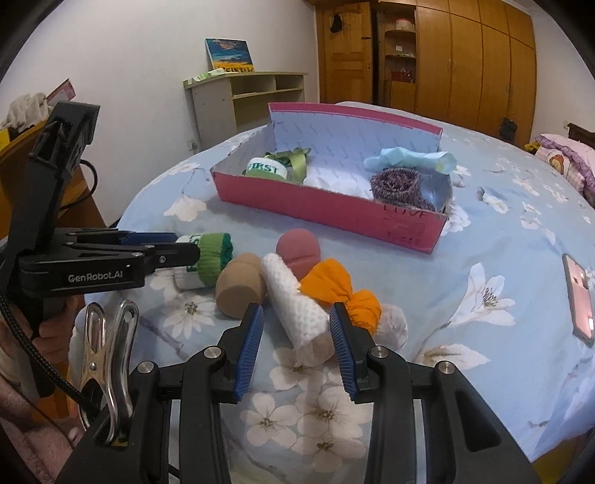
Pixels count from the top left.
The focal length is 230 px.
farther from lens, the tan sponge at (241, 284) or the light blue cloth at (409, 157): light blue cloth
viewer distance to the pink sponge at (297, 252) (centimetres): 18.4
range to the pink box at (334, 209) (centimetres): 22.4
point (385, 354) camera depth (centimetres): 7.5
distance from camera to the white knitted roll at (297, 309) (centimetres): 13.1
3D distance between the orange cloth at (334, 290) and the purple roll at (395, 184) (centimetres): 12.2
